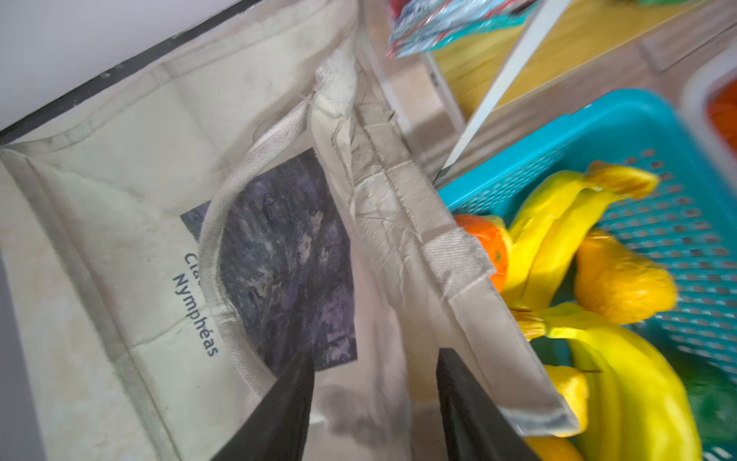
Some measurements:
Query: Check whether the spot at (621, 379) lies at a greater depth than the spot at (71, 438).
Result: no
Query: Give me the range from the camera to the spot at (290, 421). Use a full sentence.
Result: Measured from the camera, the spot at (290, 421) is 73 millimetres away.
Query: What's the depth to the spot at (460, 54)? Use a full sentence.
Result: The camera is separated from the spot at (460, 54) by 155 millimetres.
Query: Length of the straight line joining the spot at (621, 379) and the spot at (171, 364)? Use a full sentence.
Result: The distance from the spot at (621, 379) to the spot at (171, 364) is 364 millimetres.
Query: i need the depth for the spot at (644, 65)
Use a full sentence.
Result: The range from the camera to the spot at (644, 65) is 296 millimetres.
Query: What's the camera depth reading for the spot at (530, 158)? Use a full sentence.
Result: In camera coordinates, the spot at (530, 158) has a depth of 205 millimetres.
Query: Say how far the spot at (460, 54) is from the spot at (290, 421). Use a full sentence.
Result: The segment joining the spot at (460, 54) and the spot at (290, 421) has a length of 186 millimetres.
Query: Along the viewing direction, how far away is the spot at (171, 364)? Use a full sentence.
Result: The distance between the camera and the spot at (171, 364) comes out to 206 millimetres.
